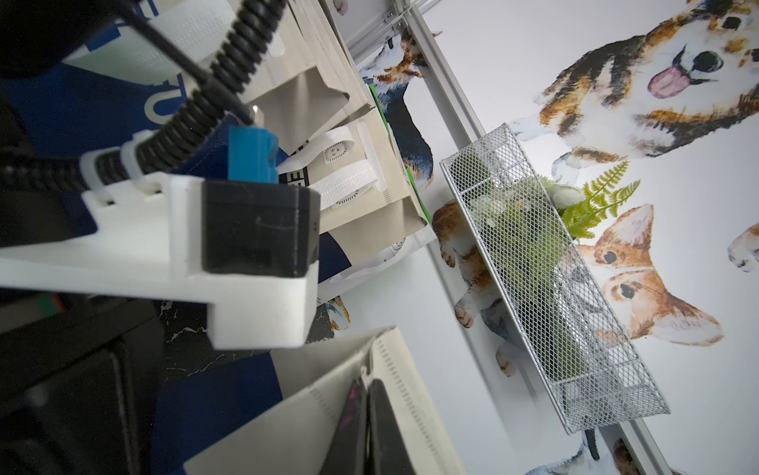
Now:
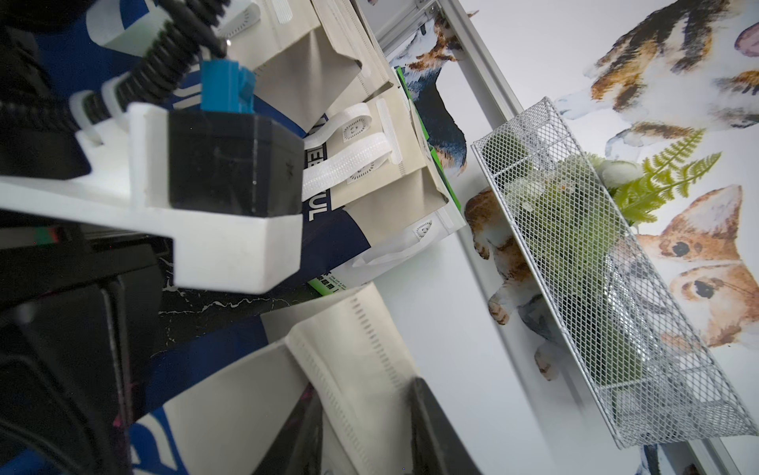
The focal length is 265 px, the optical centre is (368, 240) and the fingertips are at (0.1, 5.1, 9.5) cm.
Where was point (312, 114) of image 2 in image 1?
[296, 138]
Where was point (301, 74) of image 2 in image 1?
[287, 101]
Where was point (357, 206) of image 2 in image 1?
[339, 228]
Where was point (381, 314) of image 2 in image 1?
[402, 353]
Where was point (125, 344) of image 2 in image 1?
[132, 407]
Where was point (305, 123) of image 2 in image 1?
[288, 147]
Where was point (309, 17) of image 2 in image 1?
[303, 54]
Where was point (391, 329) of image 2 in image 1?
[411, 367]
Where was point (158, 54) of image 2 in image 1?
[184, 120]
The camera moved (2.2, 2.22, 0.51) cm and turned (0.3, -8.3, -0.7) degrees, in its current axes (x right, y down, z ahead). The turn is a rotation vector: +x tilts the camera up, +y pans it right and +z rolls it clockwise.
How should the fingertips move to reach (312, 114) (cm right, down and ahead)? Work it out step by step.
Same point in image 1: (296, 138)
Lens distortion: small
Without the rotation = (296, 138) rotated by (-0.3, 8.3, 0.7) degrees = (337, 142)
Disparity in y = 142 − 114 = 28 px
Pixels from centre = 142 − 240 = -98 px
Depth = (focal length × move down − pixels from centre × move ahead) ÷ disparity = (265 × 2.22 − (-98) × 0.51) ÷ 28 = (588.3 − (-49.98)) ÷ 28 = 638.28 ÷ 28 = 22.8 cm
Right of the camera ≈ -4.8 cm
Down from the camera ≈ -10.1 cm
From the fingertips = (right, down, depth) − fingertips = (-4.8, -10.1, 22.8) − (0.1, 5.1, 9.5) = (-4.9, -15.2, 13.3) cm
If I closed now, would that point be between the fingertips? no
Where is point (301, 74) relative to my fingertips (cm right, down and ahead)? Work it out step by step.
Same point in image 1: (287, 101)
Lens distortion: small
Without the rotation = (287, 101) rotated by (-0.3, 8.3, 0.7) degrees = (329, 106)
Disparity in y = 106 − 74 = 32 px
Pixels from centre = 106 − 240 = -134 px
Depth = (focal length × move down − pixels from centre × move ahead) ÷ disparity = (265 × 2.22 − (-134) × 0.51) ÷ 32 = (588.3 − (-68.34)) ÷ 32 = 656.64 ÷ 32 = 20.5 cm
Right of the camera ≈ -5.2 cm
Down from the camera ≈ -12.0 cm
From the fingertips = (right, down, depth) − fingertips = (-5.2, -12.0, 20.5) − (0.1, 5.1, 9.5) = (-5.3, -17.1, 11.0) cm
If I closed now, would that point be between the fingertips? no
